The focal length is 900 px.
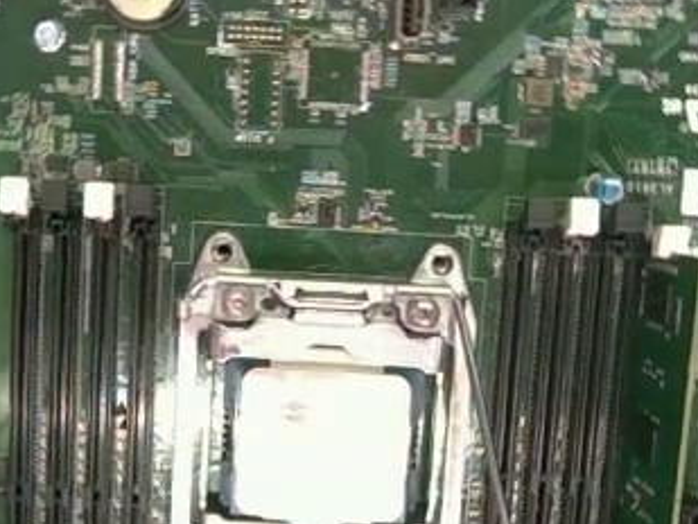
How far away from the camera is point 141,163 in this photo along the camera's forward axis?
0.736 feet

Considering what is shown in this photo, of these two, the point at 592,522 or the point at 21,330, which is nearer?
the point at 21,330

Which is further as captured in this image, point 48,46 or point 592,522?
point 592,522

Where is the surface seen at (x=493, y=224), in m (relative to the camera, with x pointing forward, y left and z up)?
(0.235, -0.036, 0.010)

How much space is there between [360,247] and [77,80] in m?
0.084

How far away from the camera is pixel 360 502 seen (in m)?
0.233

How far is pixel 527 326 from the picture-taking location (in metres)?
0.236

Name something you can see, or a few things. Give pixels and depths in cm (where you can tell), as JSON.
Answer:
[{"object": "green motherboard", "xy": [495, 118], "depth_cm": 23.1}, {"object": "thin wire retention lever", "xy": [495, 479]}, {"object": "small flat square cpu", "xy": [319, 448], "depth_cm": 22.9}]

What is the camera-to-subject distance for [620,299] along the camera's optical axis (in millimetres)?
237

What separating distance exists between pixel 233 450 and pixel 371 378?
0.131ft

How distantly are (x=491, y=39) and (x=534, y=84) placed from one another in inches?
0.62

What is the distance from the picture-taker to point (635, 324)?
0.769 ft

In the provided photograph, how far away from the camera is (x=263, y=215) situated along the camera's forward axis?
0.229 m

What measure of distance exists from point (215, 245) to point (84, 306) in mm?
37

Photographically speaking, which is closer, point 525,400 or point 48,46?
point 48,46

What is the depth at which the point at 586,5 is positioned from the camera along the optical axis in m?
0.230

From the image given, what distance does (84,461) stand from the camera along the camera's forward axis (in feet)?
0.754

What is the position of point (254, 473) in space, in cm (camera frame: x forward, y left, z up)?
(22.9, 2.5, -5.4)
